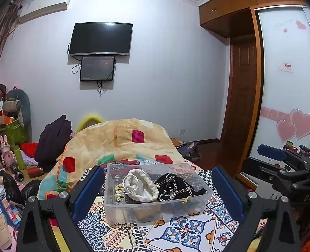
What's the distance to the black pouch at <175, 188> from the camera position?

302 mm

What's the distance to the cream-white drawstring pouch at <140, 188> from the camera position?

265 mm

What's the distance to the bedcover at <186, 234> from the camera position?

221 mm

What's the distance to the surface at <131, 183> from the camera position?

257 mm

What's the distance to the quilt at <119, 141> from the camera position?

787 mm

What's the distance to the surface at <214, 135> from the camera position?

2367 mm

How far off is the surface at <116, 73> from whoever took this picture?

1457 mm

Say the depth of the surface at <267, 138>.

942 mm

